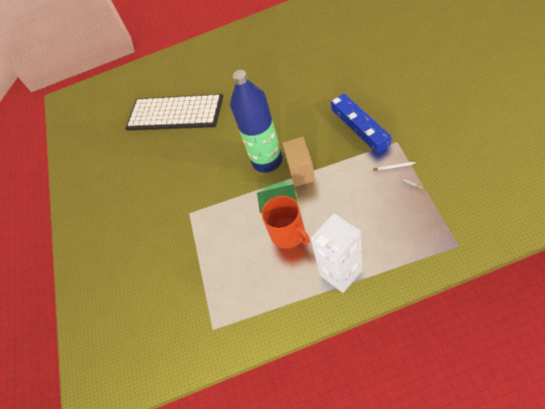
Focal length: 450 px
[INFO] farther item, the bottle at (255, 124) vs point (204, 130): point (204, 130)
[INFO] farther item, point (139, 116) vs the box at (360, 123): point (139, 116)
[INFO] farther item, point (179, 55) vs point (294, 182): point (179, 55)
